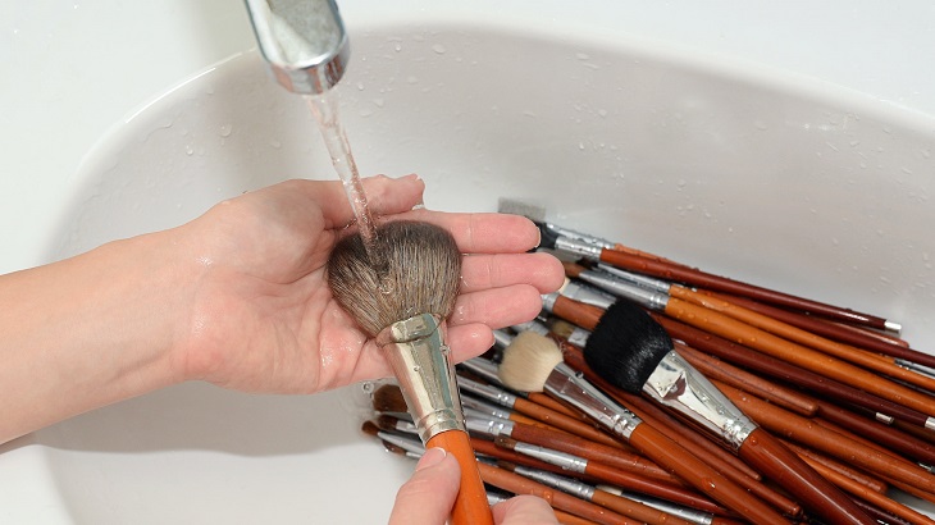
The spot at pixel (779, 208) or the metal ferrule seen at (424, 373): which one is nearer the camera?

Closer: the metal ferrule seen at (424, 373)

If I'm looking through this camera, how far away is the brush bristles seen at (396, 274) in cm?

It's about 63.4 cm away.

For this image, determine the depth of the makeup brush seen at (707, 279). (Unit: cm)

Close to 74.0 cm.

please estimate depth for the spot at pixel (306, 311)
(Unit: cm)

About 67.4 cm.

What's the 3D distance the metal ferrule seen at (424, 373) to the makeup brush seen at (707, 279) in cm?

They're about 18.4 cm apart.

